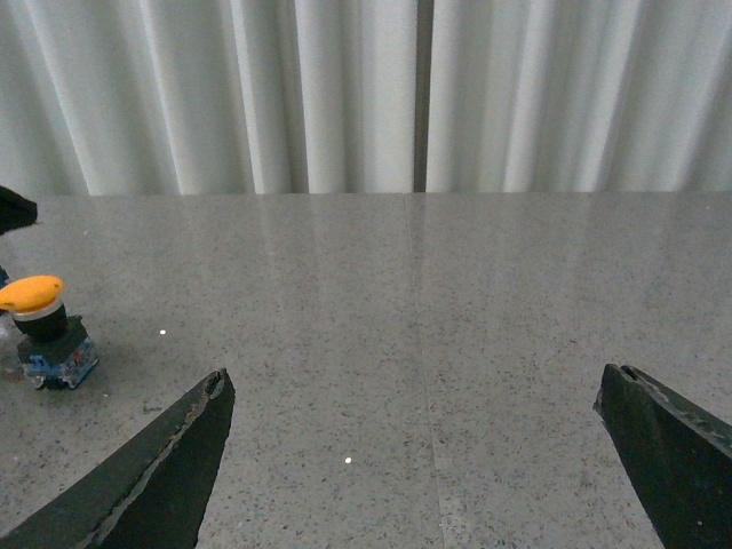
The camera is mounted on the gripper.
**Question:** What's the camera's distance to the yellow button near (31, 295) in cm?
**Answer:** 29.4

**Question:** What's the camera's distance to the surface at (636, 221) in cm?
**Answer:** 58.1

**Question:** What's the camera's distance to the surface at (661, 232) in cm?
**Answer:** 55.3

